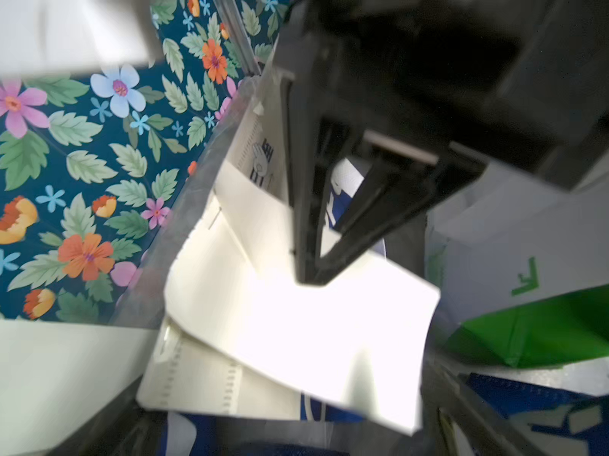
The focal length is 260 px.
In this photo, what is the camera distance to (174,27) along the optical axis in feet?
1.67

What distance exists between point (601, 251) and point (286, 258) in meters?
0.14

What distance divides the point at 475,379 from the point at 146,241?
22.01 inches

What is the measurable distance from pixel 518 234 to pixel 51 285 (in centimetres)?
57.0

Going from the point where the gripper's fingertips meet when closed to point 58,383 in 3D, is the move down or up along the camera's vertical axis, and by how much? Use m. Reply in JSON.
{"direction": "down", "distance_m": 0.050}

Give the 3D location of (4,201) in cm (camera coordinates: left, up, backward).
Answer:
(39.4, 3.3, -32.9)

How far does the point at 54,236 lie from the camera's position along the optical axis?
381 millimetres

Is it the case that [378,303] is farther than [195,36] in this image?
No

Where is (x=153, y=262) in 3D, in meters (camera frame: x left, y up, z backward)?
(0.283, -0.060, -0.476)

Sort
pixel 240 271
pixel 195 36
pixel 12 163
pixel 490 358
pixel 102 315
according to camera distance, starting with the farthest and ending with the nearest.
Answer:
pixel 195 36 → pixel 102 315 → pixel 12 163 → pixel 490 358 → pixel 240 271

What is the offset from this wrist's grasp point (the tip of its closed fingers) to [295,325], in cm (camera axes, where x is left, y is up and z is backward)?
(0.3, 1.1, -1.8)

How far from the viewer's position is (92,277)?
0.43 m

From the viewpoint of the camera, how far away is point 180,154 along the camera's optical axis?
1.819ft

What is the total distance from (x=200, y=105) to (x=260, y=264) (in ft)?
1.95

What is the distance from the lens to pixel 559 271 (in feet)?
0.44

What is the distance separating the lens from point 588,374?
25.6cm

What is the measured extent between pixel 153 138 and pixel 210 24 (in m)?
0.30

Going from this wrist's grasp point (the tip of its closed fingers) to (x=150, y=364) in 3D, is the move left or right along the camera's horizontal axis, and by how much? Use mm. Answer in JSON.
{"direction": "left", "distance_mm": 48}

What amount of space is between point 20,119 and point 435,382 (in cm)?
52.7

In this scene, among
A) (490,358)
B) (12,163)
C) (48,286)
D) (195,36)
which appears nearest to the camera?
(490,358)

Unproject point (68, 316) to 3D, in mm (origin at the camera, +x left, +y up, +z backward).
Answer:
(379, -134, -403)

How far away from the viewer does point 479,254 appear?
0.20 metres

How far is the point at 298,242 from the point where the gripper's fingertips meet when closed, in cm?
4.6

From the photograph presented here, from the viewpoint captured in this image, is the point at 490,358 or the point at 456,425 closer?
the point at 456,425

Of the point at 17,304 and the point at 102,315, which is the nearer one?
the point at 17,304

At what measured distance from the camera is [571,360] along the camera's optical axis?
20.7 cm

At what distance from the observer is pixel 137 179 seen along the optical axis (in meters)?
0.48
